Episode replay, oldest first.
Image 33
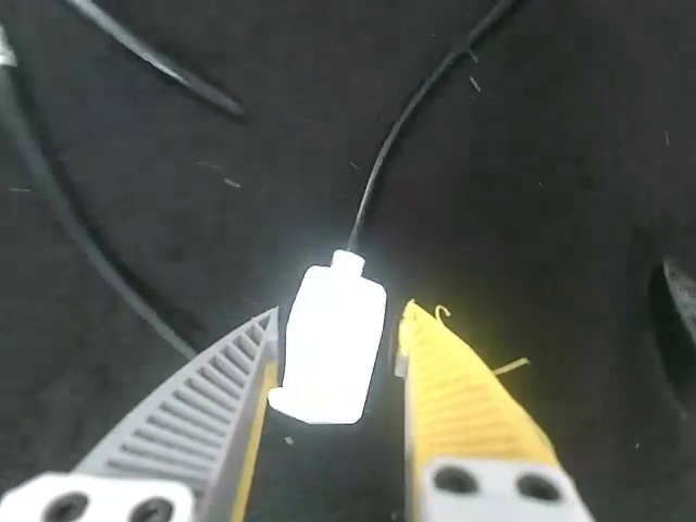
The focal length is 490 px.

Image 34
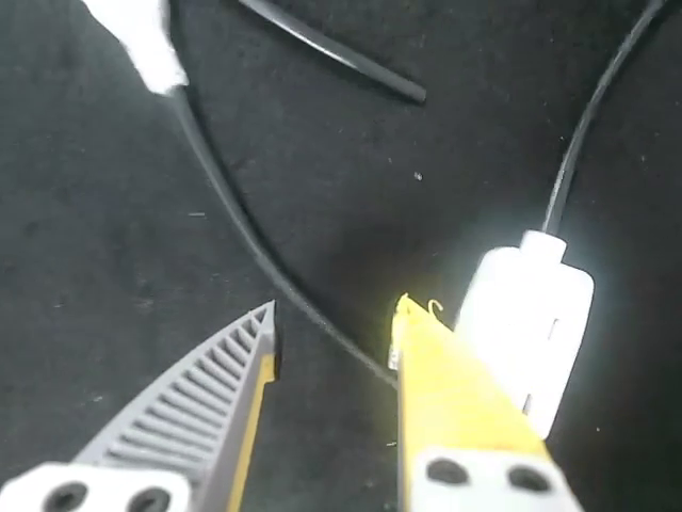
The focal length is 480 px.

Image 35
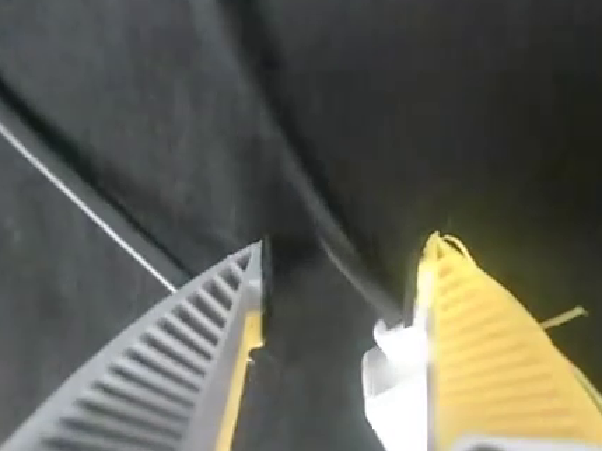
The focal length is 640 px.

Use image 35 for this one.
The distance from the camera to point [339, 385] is 0.142 m.
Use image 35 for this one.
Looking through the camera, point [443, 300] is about 0.109 m away.
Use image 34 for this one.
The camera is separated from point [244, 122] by 0.147 m.
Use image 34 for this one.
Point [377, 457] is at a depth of 0.152 m.
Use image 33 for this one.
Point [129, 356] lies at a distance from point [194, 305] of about 0.028 m.
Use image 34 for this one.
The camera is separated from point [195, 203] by 0.148 m.
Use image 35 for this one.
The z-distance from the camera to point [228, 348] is 0.102 m.
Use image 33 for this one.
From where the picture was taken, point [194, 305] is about 0.174 m away.
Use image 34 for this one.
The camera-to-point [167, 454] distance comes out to 0.080 m.
